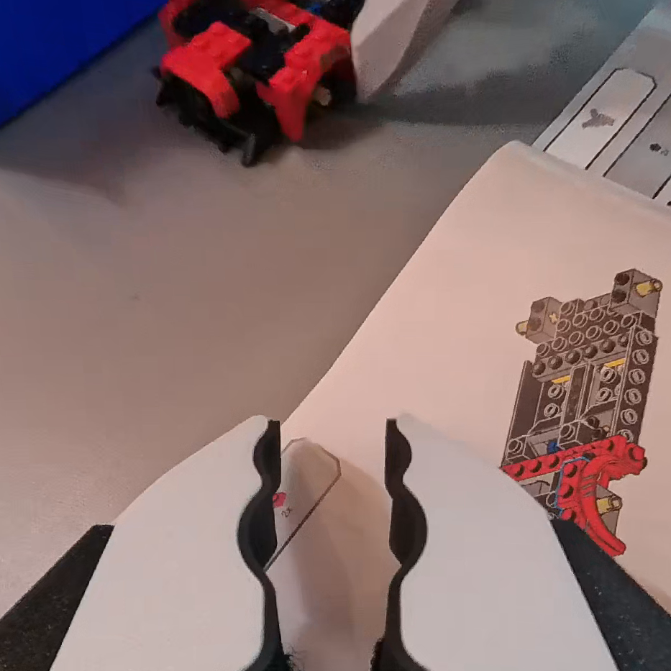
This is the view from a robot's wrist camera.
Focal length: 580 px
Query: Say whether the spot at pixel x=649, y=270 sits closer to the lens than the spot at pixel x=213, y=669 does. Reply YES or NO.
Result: NO
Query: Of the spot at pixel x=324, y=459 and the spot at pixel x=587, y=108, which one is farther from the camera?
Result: I think the spot at pixel x=587, y=108.
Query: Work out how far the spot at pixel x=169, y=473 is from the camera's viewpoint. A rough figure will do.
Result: It's about 10 cm away.
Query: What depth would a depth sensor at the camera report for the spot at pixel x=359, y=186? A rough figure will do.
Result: 21 cm or so.
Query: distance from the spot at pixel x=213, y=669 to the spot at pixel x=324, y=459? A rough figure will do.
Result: approx 9 cm
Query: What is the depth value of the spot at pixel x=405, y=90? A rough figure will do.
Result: 23 cm from the camera.
